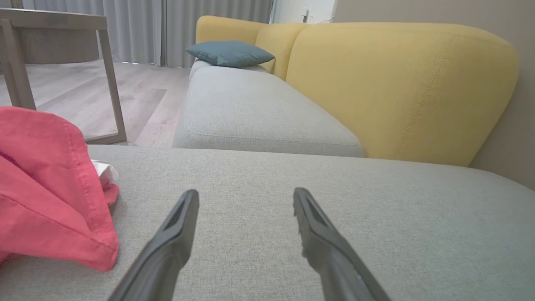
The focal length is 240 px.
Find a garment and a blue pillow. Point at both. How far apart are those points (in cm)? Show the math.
Garment: pixel (21, 196), depth: about 18.9 cm
Blue pillow: pixel (226, 54), depth: about 157.3 cm
Difference across the image: about 82.3 cm
Depth difference = 157.3 - 18.9 = 138.4 cm
Straight-line distance = sqrt(difference across the image^2 + depth difference^2) = sqrt(82.3^2 + 138.4^2) = 161.0 cm
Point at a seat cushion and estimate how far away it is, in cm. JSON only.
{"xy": [247, 114], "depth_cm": 71.2}
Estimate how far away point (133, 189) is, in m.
0.315
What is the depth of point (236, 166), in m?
0.402
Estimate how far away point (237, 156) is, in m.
0.449
